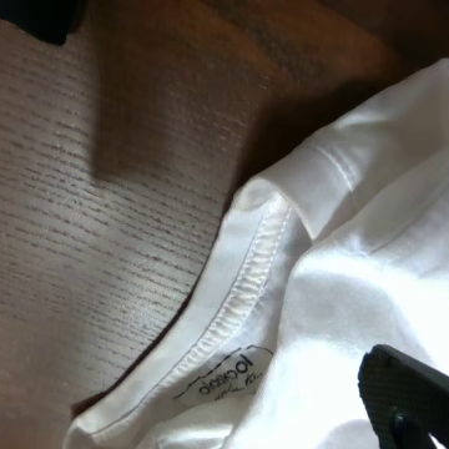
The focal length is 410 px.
**Question:** Where do I need to move, side to side and up and down, to be pointing at the label?
**Answer:** right: 2.6 centimetres; down: 6.3 centimetres

**Question:** Which side of the fingers is the creased T-shirt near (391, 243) on, and how far over?
**Answer:** right: 6.1 centimetres

**Question:** After going 8 centimetres forward, am I still short of the label?
**Answer:** no

